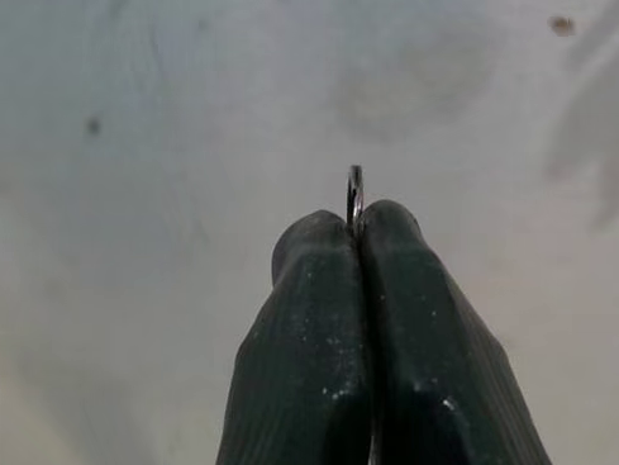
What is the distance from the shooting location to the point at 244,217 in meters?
0.30

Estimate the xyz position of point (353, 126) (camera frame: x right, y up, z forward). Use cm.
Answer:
(2.1, 5.3, 25.3)

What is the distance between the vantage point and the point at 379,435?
64mm

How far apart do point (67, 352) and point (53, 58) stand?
244 mm

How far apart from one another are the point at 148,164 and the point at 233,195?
53mm

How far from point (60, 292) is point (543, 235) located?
0.33 m

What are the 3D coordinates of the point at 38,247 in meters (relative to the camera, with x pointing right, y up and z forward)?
(-0.189, -0.010, 0.360)

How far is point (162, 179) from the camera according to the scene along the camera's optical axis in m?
0.30

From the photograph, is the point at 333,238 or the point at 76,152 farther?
the point at 76,152

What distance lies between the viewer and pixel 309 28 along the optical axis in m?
0.23

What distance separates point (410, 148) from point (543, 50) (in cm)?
7.4

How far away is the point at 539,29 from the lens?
0.21 metres

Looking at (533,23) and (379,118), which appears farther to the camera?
(379,118)

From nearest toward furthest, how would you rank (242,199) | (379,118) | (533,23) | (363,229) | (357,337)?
(357,337) → (363,229) → (533,23) → (379,118) → (242,199)

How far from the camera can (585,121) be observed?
22.6cm

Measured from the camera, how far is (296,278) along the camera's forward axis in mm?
72

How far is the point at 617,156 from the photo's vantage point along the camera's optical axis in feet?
0.76

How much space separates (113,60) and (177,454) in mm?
344

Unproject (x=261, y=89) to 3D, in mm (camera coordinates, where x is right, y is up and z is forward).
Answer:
(-25, 72, 255)

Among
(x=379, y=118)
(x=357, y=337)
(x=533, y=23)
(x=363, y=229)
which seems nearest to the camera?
(x=357, y=337)

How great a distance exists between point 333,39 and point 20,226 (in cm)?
25.5

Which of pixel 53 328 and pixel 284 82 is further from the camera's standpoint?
pixel 53 328

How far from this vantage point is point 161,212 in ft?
1.03
